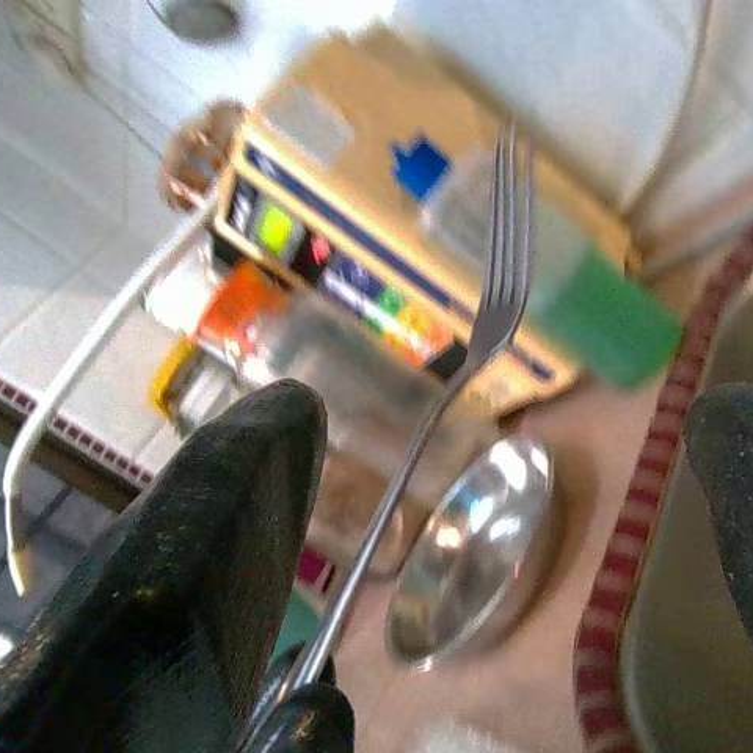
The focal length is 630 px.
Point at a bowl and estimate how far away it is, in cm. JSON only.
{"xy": [474, 571], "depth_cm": 41.9}
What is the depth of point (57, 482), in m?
0.902
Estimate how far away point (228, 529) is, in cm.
6.4
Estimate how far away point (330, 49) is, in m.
0.407
